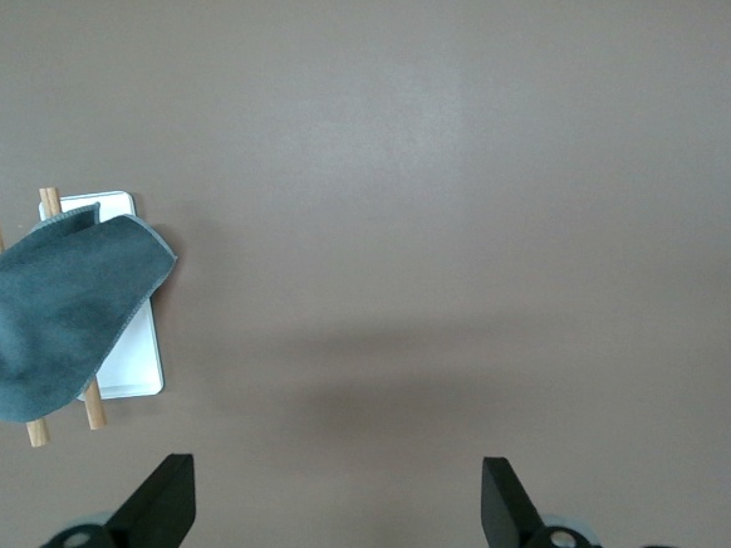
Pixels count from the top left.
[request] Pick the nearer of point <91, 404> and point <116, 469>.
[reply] Point <91, 404>
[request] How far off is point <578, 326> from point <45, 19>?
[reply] ~27.0 inches
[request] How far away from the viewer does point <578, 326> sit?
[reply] ~21.9 inches
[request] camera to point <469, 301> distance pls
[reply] ~21.9 inches
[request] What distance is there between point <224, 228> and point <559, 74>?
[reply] ~16.0 inches
